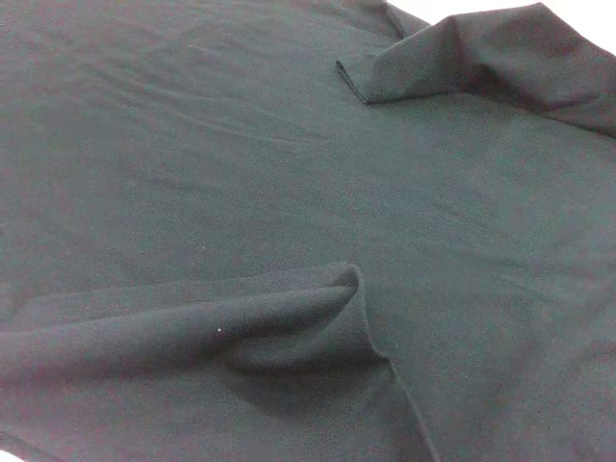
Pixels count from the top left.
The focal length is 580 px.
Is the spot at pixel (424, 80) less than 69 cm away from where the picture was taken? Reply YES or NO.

YES

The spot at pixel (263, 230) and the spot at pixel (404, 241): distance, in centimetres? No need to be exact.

Measured point to point, the spot at pixel (263, 230) and the spot at pixel (404, 241) are 8 cm apart.

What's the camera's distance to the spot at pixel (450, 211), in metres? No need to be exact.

The spot at pixel (450, 211) lies at roughly 0.34 m from the camera.

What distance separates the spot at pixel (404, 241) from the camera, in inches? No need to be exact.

The depth of the spot at pixel (404, 241) is 13 in.

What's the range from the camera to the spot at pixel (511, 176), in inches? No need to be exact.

The spot at pixel (511, 176) is at a depth of 14 in.

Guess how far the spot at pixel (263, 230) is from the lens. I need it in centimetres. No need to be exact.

Seen from the camera, the spot at pixel (263, 230) lies at a depth of 33 cm.

